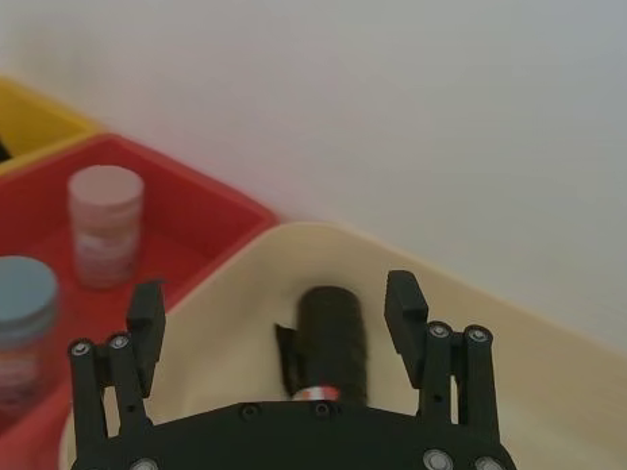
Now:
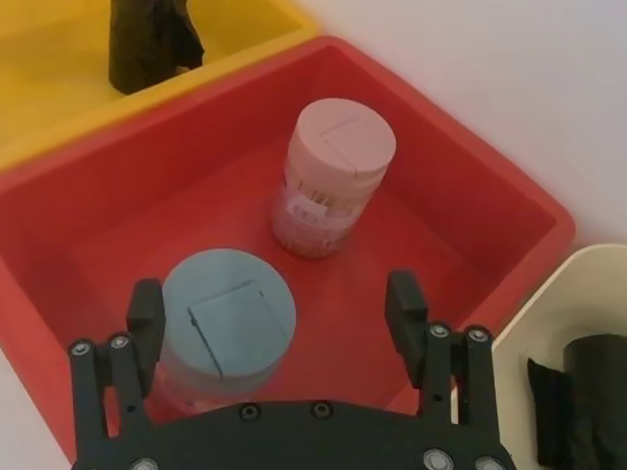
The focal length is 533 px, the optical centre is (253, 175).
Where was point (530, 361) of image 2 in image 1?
[276, 325]
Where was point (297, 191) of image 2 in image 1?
[79, 233]
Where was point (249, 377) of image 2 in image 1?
[22, 323]
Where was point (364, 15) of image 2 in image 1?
[127, 116]
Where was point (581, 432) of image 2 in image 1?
[298, 352]
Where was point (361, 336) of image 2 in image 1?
hidden
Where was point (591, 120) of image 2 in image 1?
[267, 151]
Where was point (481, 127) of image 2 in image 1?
[215, 174]
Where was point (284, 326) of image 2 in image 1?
[47, 291]
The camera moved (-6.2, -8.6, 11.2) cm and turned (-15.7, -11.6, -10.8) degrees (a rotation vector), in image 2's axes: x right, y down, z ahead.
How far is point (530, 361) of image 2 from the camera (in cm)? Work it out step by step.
Same point in image 1: (276, 325)
Lens distortion: small
Without the rotation = (276, 325) rotated by (15.7, 11.6, 10.8) degrees = (369, 189)
Parallax in y = 189 - 361 = -172 px
Pixels from centre = 189 - 175 = 14 px
Depth = (focal length * move down - pixels from centre * move ahead) / parallax = (533 * (-8.6) - 14 * 11.2) / (-172) = (-4583.8 - 156.8) / (-172) = -4740.6 / (-172) = 27.6 cm
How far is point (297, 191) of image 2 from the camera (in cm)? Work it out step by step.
Same point in image 1: (79, 233)
Lens distortion: small
Without the rotation = (79, 233) rotated by (15.7, 11.6, 10.8) degrees = (197, 64)
Parallax in y = 64 - 191 = -127 px
Pixels from centre = 64 - 175 = -111 px
Depth = (focal length * move down - pixels from centre * move ahead) / parallax = (533 * (-8.6) - (-111) * 11.2) / (-127) = (-4583.8 - (-1243.2)) / (-127) = -3340.6 / (-127) = 26.3 cm
